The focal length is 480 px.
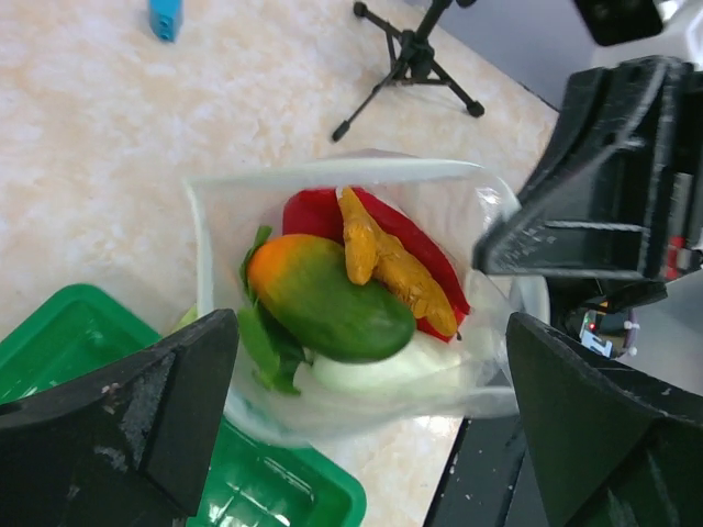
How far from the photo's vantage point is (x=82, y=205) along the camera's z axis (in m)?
0.390

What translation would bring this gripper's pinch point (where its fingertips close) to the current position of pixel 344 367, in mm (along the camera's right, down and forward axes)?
(-9, 35, 100)

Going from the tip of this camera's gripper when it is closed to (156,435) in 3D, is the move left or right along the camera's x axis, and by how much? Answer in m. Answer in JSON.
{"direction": "left", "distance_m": 0.044}

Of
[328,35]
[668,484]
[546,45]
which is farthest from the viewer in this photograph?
[546,45]

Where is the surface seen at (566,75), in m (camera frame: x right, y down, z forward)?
(0.299, -0.262, 0.647)

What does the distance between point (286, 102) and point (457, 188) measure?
32.2 cm

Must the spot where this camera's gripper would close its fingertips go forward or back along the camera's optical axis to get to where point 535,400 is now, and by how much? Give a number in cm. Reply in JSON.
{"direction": "back", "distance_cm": 2.9}

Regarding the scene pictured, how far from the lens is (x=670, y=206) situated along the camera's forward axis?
209 millimetres

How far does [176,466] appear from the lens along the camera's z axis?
105 millimetres

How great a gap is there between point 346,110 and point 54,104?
0.885 ft

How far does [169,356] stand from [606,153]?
0.196 meters

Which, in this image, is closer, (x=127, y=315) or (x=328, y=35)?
(x=127, y=315)

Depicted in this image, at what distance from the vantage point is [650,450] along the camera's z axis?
7.1 cm

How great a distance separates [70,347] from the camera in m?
0.346

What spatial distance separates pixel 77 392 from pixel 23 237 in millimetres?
351

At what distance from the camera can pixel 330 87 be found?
0.514 meters

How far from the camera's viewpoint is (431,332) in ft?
0.863

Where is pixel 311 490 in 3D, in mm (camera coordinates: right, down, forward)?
(-30, 173, 361)

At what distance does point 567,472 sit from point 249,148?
0.413 metres

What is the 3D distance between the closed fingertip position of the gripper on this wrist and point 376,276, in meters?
0.106

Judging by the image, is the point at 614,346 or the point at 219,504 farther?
the point at 614,346

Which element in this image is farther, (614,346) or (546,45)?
(546,45)

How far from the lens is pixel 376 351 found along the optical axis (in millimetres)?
242

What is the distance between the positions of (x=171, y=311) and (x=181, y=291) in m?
0.018

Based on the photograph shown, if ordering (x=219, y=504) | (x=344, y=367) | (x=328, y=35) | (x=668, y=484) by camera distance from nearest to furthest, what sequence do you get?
(x=668, y=484) → (x=344, y=367) → (x=219, y=504) → (x=328, y=35)

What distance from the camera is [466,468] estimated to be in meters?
0.411

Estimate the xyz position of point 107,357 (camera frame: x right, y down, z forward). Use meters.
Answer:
(-0.179, 0.069, 0.353)
